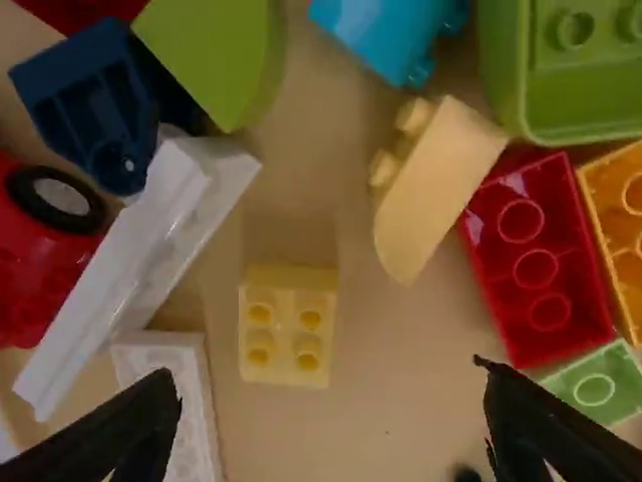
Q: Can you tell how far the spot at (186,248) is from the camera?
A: 13.9 cm
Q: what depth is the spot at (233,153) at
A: 11.7 cm
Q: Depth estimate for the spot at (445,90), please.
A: 12.1 cm
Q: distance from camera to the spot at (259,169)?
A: 13.2 cm
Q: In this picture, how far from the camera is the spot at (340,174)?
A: 13.2 cm
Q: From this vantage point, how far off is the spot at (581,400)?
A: 13.2 cm
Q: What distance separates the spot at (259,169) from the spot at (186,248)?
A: 3.9 cm
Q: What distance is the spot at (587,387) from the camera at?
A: 13.0 cm
